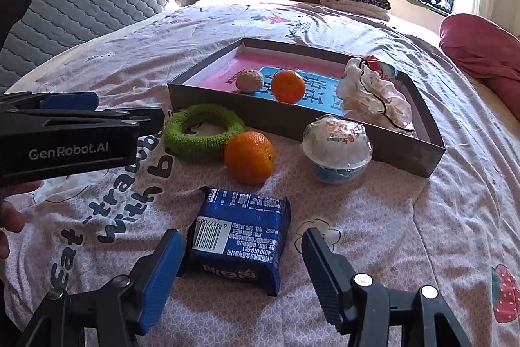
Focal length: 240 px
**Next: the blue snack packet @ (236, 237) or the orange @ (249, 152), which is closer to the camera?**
the blue snack packet

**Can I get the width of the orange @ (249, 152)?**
3.6 centimeters

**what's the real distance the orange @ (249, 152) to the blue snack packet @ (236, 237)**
6.3 centimeters

